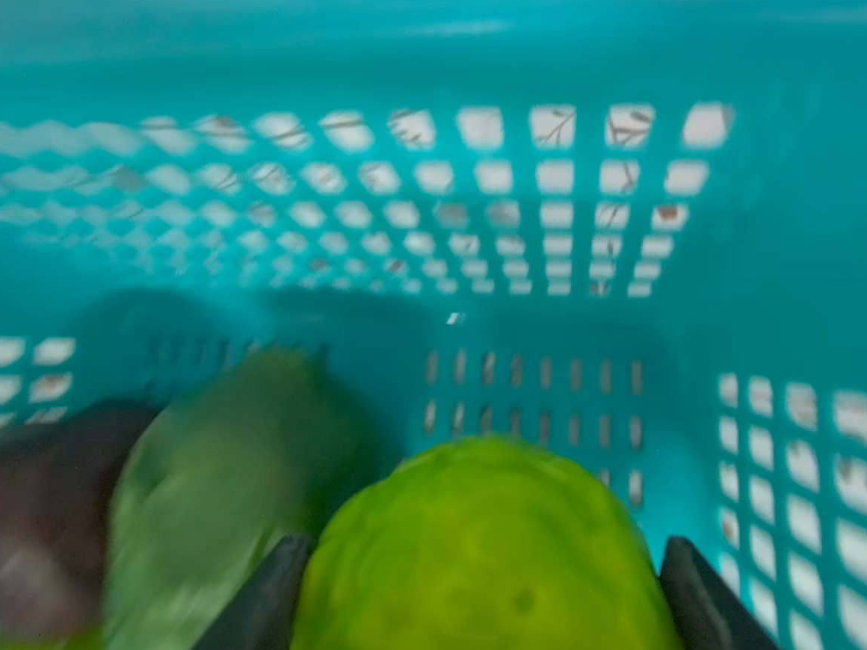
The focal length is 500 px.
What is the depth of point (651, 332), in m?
0.146
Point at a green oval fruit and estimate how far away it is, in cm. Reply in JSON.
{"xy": [486, 618], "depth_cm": 6.6}
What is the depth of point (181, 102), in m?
0.074
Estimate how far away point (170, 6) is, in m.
0.064
